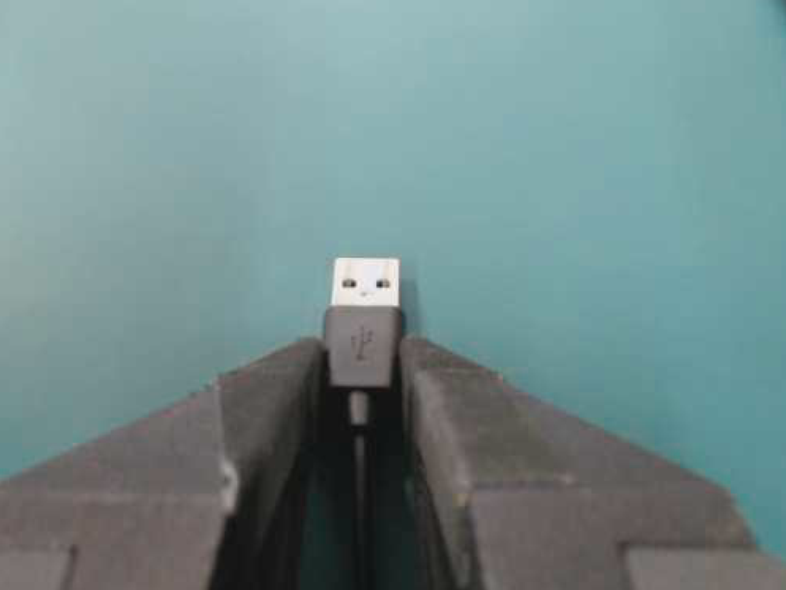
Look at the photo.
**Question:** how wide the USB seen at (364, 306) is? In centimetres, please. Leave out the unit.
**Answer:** 1.2

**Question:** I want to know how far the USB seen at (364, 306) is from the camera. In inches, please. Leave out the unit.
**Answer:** 6.8

